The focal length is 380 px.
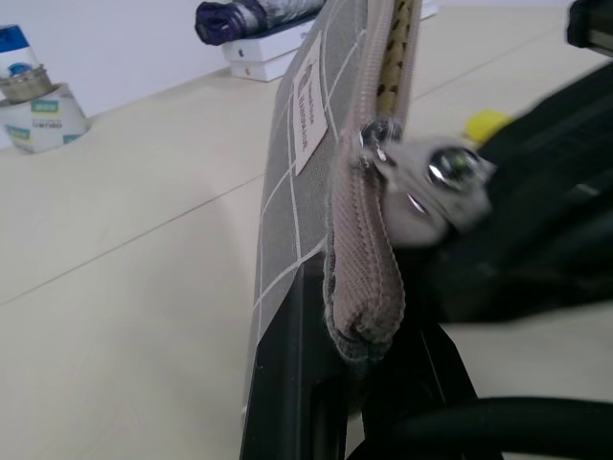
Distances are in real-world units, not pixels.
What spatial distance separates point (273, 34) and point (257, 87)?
0.073 metres

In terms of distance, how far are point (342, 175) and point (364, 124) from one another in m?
0.011

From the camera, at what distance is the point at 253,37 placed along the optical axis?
0.523 m

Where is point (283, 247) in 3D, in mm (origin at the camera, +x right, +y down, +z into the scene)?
(-7, 5, 124)

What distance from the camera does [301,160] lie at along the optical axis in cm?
13.3

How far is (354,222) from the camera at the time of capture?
0.063m

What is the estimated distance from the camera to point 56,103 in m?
0.482

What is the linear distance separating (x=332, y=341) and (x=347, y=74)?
89 mm

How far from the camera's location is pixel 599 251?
0.054 metres

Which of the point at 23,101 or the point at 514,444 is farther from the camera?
the point at 23,101

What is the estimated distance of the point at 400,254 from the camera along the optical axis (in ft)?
0.207

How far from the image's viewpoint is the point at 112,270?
0.843 feet

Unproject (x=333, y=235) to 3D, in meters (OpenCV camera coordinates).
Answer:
(0.005, 0.001, 0.067)

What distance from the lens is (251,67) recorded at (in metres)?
0.549

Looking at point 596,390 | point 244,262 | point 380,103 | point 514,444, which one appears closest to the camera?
point 514,444

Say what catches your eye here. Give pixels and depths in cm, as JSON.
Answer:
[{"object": "slider", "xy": [371, 145], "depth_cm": 6.6}]

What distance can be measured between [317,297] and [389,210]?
0.063 ft

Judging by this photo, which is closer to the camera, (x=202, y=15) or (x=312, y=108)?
(x=312, y=108)
